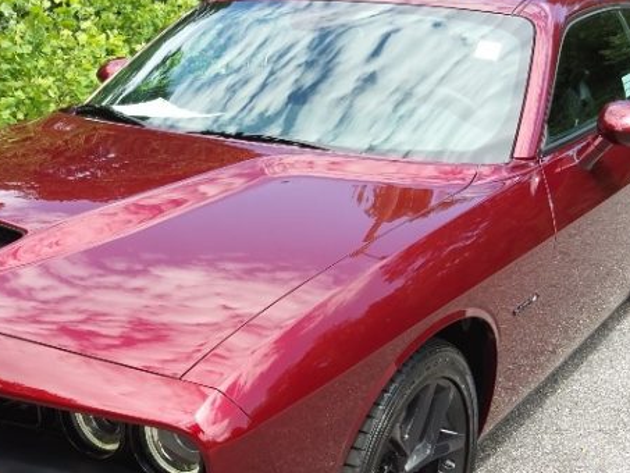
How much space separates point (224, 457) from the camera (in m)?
1.87

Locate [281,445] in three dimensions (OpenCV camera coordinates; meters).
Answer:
(-0.06, 0.39, 2.01)

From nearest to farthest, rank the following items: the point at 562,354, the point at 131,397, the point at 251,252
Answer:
the point at 131,397
the point at 251,252
the point at 562,354

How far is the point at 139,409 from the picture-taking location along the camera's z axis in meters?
1.85

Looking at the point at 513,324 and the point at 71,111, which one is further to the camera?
the point at 71,111

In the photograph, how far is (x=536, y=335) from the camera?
10.5 ft

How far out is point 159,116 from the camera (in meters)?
3.44

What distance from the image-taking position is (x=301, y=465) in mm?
2081

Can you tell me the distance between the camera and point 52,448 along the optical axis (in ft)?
6.81

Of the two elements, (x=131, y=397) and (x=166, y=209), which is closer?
(x=131, y=397)

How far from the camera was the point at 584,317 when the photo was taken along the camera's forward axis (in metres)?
3.65

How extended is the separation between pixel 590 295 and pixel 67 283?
2012 millimetres

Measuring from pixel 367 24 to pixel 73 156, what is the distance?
1.10 m

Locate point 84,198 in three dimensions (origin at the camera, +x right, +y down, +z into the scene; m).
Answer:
(-0.58, -0.10, 2.67)

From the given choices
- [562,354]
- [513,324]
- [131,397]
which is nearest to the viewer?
[131,397]

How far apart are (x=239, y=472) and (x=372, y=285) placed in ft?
1.91

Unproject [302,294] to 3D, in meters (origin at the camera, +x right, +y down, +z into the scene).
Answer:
(-0.03, 0.12, 2.22)

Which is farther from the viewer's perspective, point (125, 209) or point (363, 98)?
point (363, 98)

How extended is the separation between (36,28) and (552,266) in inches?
181

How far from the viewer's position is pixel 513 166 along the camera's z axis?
10.2ft

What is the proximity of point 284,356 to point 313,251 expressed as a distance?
43 centimetres

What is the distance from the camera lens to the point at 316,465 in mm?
2132

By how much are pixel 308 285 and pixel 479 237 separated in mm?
672
